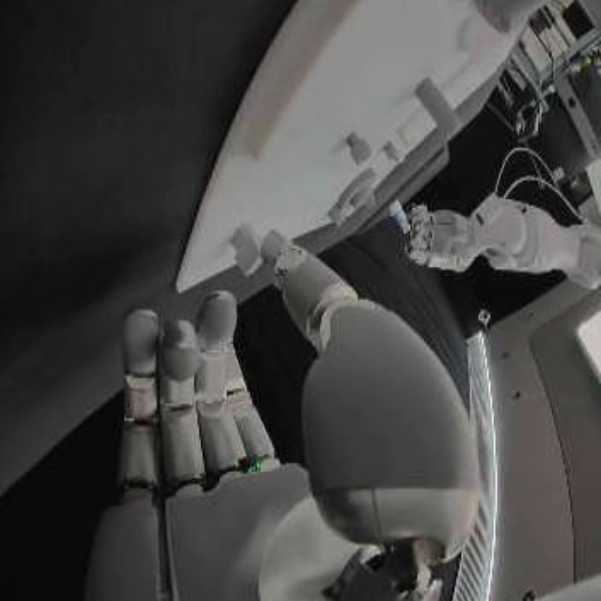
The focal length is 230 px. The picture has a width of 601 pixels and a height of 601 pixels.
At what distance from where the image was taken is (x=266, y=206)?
167 millimetres

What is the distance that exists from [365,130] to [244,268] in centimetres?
11.9

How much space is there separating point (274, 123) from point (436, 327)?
204.0 centimetres

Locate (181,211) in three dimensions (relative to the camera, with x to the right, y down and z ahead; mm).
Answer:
(-62, -39, 109)

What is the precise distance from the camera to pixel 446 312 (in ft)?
6.835

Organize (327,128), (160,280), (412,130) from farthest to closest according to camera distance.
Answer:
1. (412,130)
2. (160,280)
3. (327,128)

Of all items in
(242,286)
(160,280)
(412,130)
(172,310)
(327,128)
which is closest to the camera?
(327,128)

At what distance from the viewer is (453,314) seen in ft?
7.238

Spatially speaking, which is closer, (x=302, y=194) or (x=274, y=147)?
(x=274, y=147)

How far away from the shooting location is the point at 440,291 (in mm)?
2169

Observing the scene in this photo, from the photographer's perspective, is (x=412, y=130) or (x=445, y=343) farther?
(x=445, y=343)

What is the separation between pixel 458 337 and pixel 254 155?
8.536ft

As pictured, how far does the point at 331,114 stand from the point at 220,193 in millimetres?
65

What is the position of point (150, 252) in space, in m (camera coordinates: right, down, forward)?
(-0.083, -0.024, 0.111)

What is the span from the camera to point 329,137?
11.8cm

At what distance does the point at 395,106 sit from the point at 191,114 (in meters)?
0.149

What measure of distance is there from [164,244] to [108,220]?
0.044 metres

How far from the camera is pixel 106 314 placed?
0.359ft

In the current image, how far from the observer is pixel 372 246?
5.166 ft

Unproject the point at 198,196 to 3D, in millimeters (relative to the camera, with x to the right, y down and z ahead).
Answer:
(-53, -46, 111)

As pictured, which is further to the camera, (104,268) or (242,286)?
(242,286)

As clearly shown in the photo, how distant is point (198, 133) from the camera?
80 millimetres

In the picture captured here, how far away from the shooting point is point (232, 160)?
0.101 metres
